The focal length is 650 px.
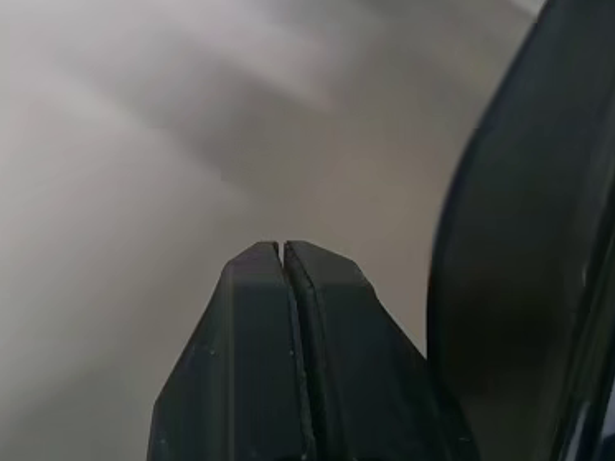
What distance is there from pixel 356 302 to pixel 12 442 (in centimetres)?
6.7

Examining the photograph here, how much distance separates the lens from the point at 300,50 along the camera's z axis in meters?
0.18

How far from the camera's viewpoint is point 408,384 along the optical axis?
6.6 centimetres

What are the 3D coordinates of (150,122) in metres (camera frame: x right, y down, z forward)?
(-0.036, -0.025, 0.148)

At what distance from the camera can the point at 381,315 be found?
0.07 m

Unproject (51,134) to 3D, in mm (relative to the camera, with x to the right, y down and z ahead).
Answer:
(-56, -21, 136)

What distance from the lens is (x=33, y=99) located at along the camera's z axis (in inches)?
5.45

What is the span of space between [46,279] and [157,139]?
0.144 ft

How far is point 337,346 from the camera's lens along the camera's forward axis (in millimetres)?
67

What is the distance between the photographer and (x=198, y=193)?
0.14 meters

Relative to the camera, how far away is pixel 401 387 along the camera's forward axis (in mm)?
65

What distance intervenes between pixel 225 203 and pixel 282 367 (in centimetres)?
8.3

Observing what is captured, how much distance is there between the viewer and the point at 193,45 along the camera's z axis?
166mm

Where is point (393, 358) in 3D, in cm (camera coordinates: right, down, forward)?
(0.9, 1.3, 6.8)

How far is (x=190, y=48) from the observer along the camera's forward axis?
165 mm

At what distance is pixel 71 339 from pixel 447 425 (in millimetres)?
75
